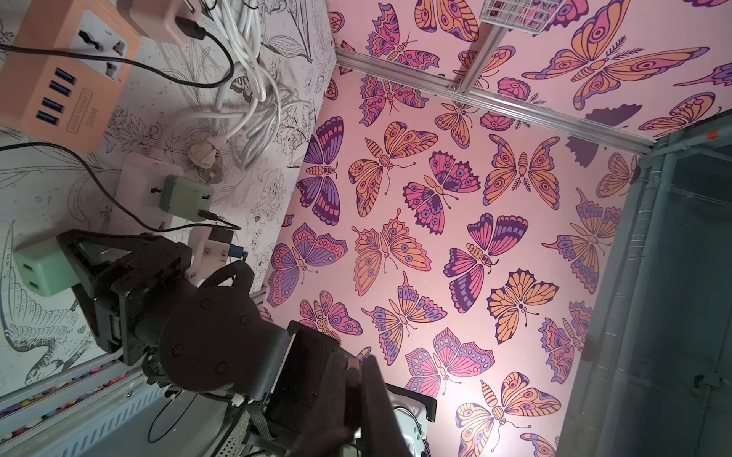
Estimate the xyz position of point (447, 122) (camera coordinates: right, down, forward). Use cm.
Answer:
(28.7, -29.4, 79.1)

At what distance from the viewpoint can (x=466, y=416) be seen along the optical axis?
74.5 cm

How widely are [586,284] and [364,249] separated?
64.6 centimetres

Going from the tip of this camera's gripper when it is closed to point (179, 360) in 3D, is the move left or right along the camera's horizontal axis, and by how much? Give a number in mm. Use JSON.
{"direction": "left", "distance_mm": 100}

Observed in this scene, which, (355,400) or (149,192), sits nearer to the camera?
(355,400)

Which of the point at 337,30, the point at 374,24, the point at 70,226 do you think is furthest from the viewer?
the point at 337,30

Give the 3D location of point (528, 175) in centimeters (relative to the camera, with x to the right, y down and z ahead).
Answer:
(52.1, -13.6, 76.5)

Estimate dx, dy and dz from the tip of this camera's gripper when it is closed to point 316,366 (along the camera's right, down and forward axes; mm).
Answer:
(-32, 63, 122)

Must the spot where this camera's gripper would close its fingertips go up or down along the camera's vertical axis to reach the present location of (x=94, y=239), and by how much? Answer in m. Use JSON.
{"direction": "up", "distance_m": 0.037}

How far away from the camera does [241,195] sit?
51.1 cm

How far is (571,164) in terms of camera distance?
756mm

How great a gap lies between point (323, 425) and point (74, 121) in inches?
10.94

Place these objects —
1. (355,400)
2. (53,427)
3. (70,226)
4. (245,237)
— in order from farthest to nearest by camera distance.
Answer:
(245,237), (53,427), (70,226), (355,400)

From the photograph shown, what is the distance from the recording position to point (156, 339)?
0.201m

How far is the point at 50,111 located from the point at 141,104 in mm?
101

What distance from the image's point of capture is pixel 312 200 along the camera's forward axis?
81.6 centimetres

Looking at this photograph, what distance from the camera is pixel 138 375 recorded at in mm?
385

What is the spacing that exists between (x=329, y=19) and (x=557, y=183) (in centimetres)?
78.5

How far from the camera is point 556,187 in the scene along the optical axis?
2.481 feet

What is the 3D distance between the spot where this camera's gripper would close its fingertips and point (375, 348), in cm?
74.9

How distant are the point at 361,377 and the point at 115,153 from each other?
12.93 inches

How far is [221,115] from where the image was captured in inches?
14.64

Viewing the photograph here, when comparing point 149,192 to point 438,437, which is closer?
point 149,192

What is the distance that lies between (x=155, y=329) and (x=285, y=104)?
0.462 metres

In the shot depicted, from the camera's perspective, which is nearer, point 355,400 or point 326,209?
point 355,400

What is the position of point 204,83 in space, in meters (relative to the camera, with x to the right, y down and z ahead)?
(-0.201, -0.177, 0.345)

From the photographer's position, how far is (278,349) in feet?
0.558
